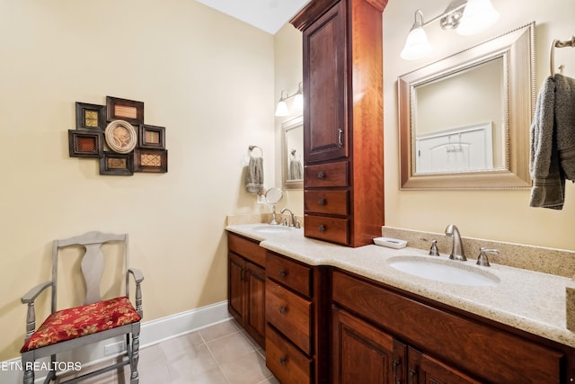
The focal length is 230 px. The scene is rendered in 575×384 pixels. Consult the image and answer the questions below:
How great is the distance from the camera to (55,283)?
61.4 inches

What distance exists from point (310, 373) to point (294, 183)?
153cm

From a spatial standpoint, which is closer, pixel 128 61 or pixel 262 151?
pixel 128 61

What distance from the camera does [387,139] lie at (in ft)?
5.04

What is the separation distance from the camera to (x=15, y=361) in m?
1.50

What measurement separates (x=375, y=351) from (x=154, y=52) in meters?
2.58

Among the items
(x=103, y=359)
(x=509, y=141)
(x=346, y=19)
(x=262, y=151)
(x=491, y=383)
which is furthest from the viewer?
(x=262, y=151)

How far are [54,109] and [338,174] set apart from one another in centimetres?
198

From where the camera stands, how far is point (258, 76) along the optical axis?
8.38 feet

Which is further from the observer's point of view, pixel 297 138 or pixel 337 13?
pixel 297 138

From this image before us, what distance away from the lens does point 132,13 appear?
1.90m

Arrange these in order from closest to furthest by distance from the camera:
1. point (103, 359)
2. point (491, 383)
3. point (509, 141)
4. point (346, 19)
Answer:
point (491, 383) < point (509, 141) < point (346, 19) < point (103, 359)

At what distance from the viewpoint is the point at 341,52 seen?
4.62 ft

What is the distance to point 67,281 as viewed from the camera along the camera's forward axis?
5.43 feet

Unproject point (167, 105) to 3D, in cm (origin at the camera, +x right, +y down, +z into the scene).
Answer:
(-104, -75, 204)

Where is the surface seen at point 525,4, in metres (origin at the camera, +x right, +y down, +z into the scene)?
(1.03, -0.81, 1.01)

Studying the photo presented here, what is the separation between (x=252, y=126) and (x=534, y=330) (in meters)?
2.41

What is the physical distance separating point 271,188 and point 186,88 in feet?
4.07

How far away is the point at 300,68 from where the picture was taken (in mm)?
2291

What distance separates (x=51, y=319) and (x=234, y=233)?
126cm

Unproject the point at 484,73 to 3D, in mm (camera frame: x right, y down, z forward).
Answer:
(957, -575, 1137)

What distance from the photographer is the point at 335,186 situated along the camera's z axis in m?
1.48

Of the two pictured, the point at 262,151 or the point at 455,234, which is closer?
the point at 455,234
